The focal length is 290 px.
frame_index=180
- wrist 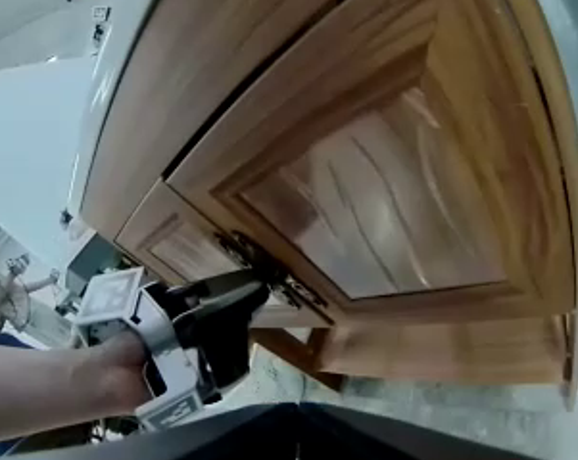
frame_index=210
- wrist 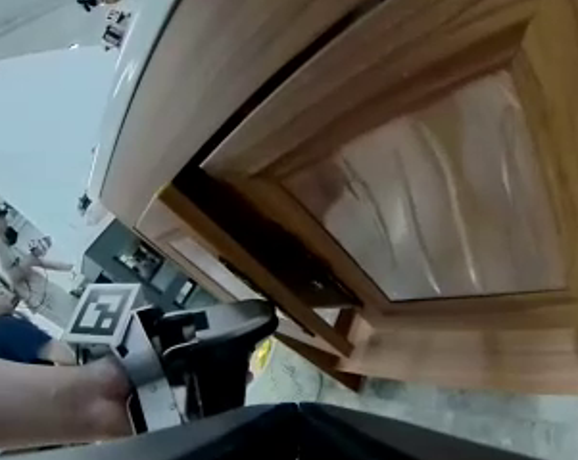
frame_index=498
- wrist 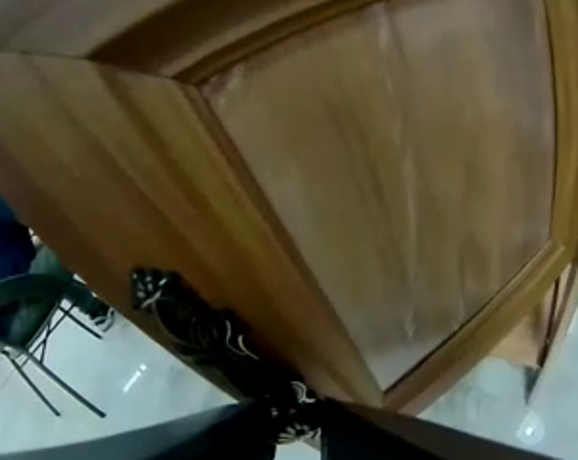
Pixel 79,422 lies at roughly 84.7 centimeters from the camera.
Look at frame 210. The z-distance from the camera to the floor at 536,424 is 36.5 centimeters.
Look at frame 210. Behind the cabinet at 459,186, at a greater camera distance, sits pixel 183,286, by 89.9 centimeters.
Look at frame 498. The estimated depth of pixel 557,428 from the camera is 32.2 centimeters.
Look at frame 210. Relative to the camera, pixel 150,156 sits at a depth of 26.9 centimeters.
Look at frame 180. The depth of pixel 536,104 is 11.0 centimeters.
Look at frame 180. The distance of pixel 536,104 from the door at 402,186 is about 9.3 centimeters.
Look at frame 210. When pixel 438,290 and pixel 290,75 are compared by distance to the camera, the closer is pixel 290,75.
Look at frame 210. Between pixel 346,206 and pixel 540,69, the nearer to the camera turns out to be pixel 540,69.
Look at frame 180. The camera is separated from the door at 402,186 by 18.5 centimeters.
